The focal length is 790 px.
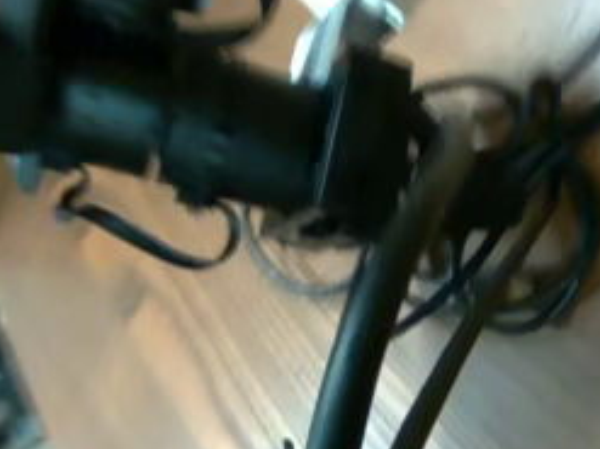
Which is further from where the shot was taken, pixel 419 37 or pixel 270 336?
pixel 270 336

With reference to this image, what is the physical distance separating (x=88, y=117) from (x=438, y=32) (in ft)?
0.695

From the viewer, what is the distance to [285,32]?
20.55 inches

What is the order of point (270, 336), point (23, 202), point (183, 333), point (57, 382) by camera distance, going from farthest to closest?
point (23, 202) > point (57, 382) > point (183, 333) > point (270, 336)

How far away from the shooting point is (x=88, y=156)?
0.958 ft

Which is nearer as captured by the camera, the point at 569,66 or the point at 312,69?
the point at 312,69

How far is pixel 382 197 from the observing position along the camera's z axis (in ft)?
0.975

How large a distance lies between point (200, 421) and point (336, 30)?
0.298 m

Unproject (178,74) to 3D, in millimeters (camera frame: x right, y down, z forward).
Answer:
(-44, -55, 290)

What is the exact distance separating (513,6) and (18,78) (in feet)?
0.795

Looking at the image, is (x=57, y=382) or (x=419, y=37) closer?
(x=419, y=37)

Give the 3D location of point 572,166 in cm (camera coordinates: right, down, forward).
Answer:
(11.8, -2.5, 33.8)

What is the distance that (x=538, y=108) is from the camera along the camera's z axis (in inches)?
13.89

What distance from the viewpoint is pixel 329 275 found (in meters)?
0.447

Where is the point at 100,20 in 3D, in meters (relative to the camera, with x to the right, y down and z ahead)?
(-0.071, -0.073, 0.281)

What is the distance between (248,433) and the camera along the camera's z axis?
47.6 centimetres

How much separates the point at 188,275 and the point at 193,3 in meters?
0.293

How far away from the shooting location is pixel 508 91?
0.374 meters

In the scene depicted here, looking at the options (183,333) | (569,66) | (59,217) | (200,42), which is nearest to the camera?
(200,42)

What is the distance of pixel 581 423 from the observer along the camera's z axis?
31.8cm

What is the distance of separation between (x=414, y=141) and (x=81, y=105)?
12.5 centimetres

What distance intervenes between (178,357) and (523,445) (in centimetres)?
27.7

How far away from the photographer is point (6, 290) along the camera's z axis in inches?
31.80
